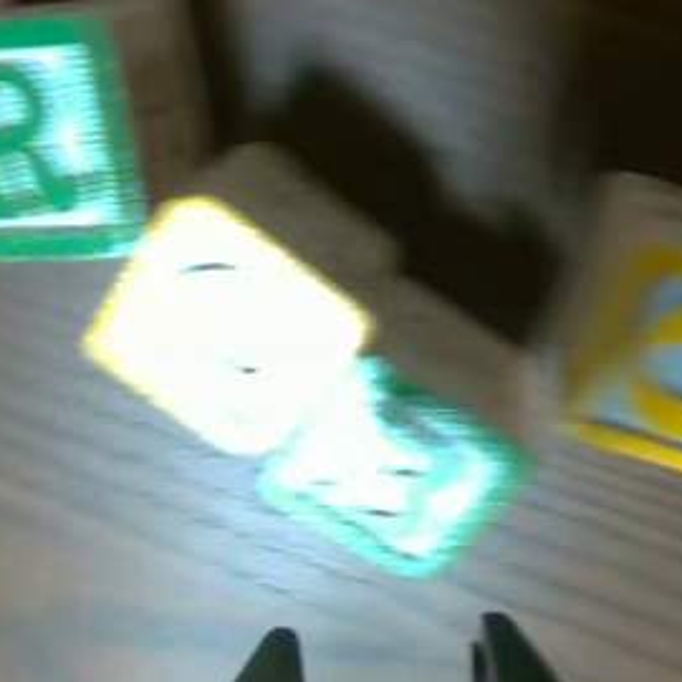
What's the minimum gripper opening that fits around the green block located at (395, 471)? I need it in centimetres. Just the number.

3

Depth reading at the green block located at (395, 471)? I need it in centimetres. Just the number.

11

